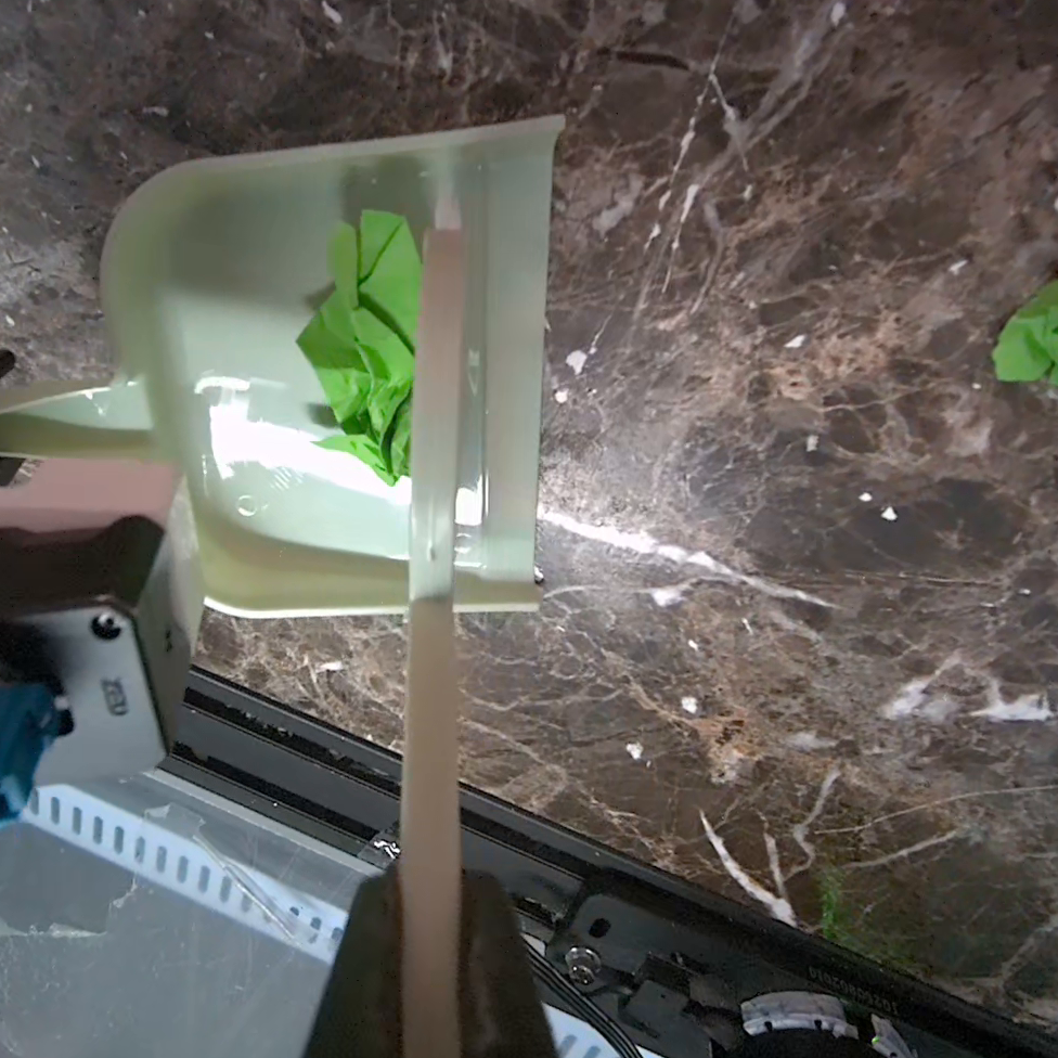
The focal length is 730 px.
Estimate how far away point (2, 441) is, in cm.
19.9
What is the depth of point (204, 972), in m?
0.365
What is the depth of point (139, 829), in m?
0.333
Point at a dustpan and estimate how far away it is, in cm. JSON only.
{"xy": [217, 247], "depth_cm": 19.6}
